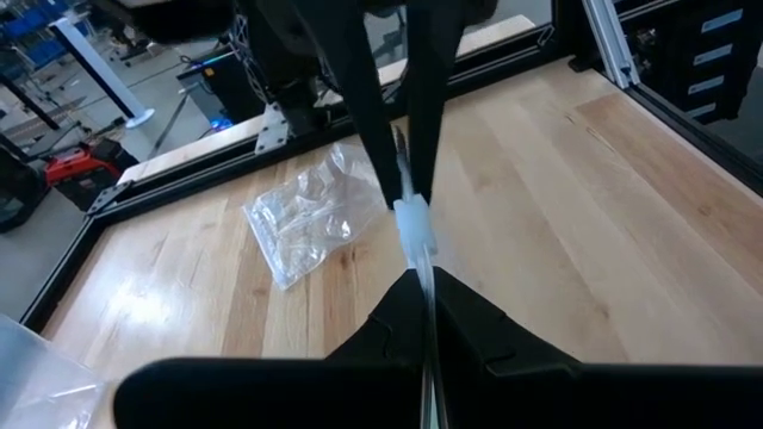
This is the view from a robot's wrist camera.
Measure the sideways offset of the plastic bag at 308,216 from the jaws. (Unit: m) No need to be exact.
Left by 0.10 m.
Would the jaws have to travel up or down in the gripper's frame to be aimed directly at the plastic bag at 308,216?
Down.
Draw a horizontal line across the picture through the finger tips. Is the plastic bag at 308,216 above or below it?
Above.
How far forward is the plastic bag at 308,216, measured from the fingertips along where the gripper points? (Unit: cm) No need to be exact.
32 cm.
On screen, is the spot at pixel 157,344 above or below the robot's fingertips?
Below.
